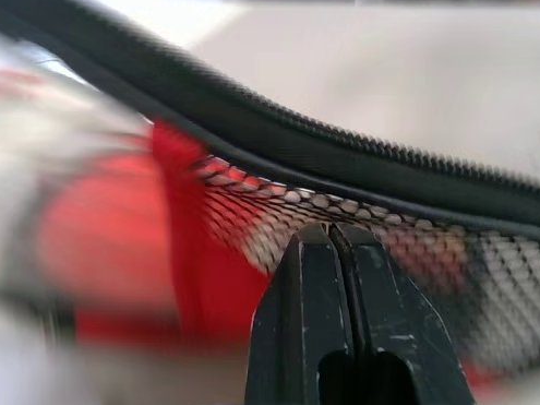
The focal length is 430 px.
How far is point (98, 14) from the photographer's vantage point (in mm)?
85

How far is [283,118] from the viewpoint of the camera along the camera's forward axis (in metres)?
0.079

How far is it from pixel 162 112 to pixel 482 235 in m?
0.071

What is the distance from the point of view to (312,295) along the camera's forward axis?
0.066 meters

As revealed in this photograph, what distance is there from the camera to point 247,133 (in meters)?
0.080

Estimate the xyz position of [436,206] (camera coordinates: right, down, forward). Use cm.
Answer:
(3.4, 0.1, 8.6)

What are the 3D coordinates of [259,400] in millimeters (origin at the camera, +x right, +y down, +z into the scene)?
(-2, 28, 60)

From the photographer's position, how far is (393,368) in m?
0.059

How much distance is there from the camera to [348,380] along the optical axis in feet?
0.201

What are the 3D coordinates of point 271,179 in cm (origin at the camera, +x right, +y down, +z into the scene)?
(0.0, -0.5, 8.6)

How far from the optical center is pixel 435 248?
0.099 meters

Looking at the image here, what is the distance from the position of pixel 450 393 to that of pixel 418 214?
0.040 m

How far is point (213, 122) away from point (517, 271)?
0.076m

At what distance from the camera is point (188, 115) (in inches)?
3.13

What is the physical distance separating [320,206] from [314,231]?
19 mm

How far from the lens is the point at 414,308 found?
6.5 centimetres
